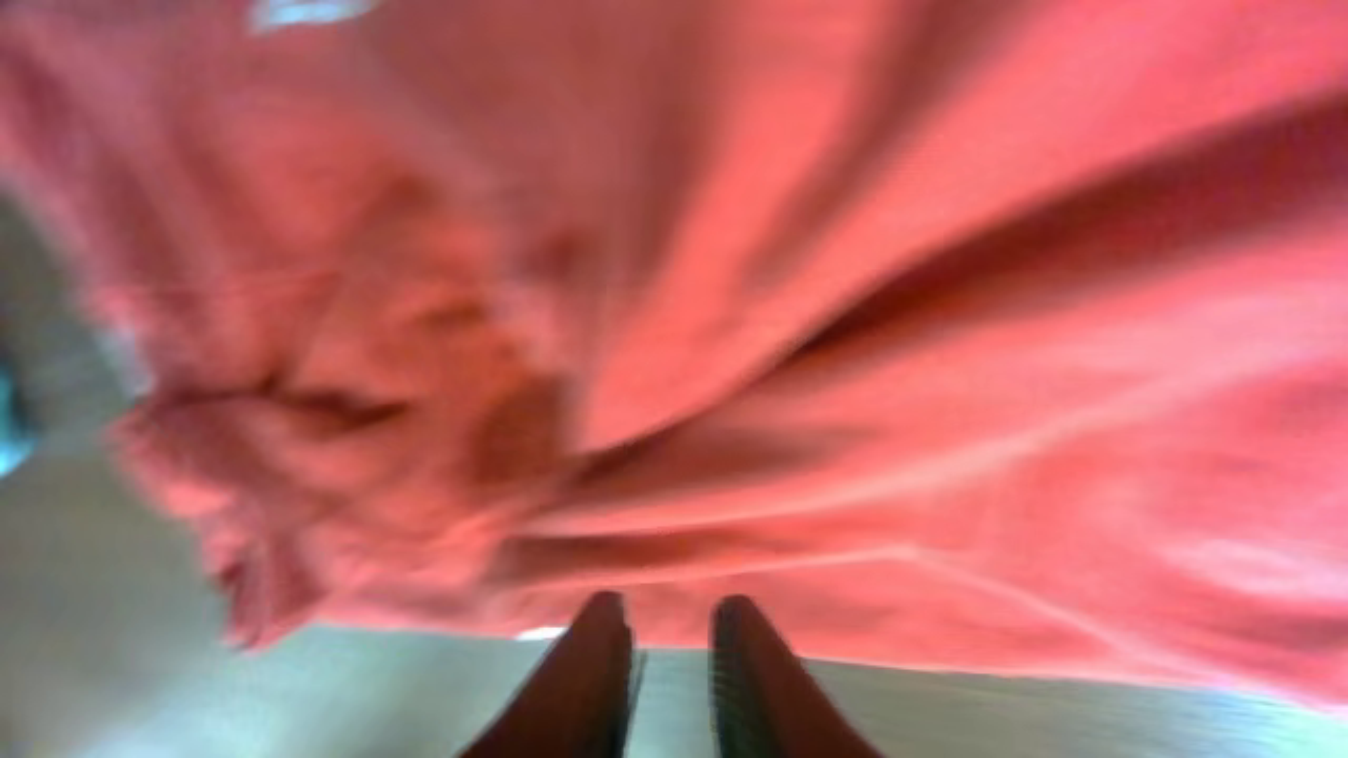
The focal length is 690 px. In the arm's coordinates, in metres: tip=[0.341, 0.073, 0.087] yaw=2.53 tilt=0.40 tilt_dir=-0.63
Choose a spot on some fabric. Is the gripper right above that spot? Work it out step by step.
Fabric: pixel (803, 304)
Spot straight below the gripper: (804, 393)
Gap right in the picture: about -0.002 m
Gap up in the picture: about 0.023 m
Picture right, in the arm's axes = (cos(yaw), sin(yaw)) = (cos(2.53), sin(2.53)) = (-0.819, 0.574)
Picture up, in the arm's axes = (-sin(yaw), cos(yaw)) = (-0.574, -0.819)
Move = gap right * picture right + gap up * picture up = -0.002 * (-0.819, 0.574) + 0.023 * (-0.574, -0.819) = (-0.012, -0.020) m
New position = tip + move = (0.341, 0.073) + (-0.012, -0.020) = (0.329, 0.053) m
Distance to move = sqrt((-0.012)^2 + (-0.020)^2) = 0.023 m
Lined up (within 0.02 m)? 0.023 >= 0.02, so no
